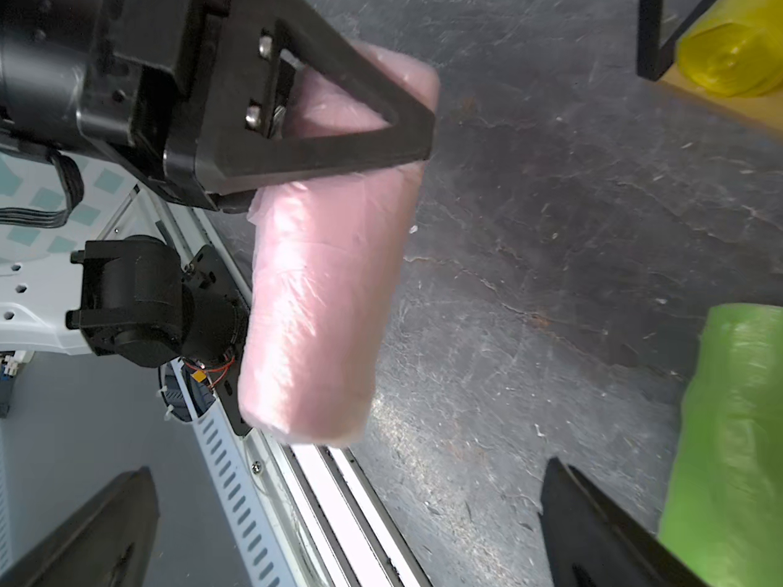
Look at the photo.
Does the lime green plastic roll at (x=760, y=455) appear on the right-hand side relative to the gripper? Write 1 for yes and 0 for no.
1
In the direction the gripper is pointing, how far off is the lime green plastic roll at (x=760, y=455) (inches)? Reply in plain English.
The forward distance from the fingertips along the approach axis to the lime green plastic roll at (x=760, y=455) is 2.6 in.
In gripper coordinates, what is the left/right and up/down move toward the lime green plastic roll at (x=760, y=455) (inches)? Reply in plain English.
To center the lime green plastic roll at (x=760, y=455) on the tool axis, the gripper moves 7.1 in right and 2.4 in down.
